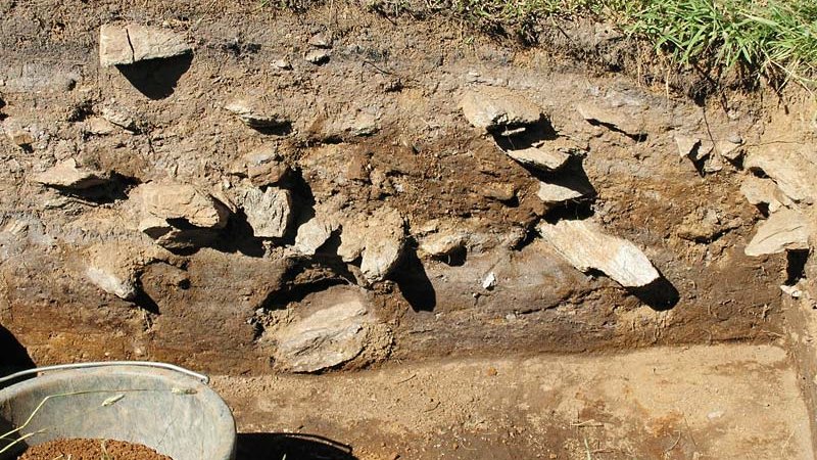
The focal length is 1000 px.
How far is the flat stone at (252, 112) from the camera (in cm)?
352.0
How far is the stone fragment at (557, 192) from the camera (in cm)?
353.7
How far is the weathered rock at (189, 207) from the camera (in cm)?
356.8
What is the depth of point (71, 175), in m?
3.617
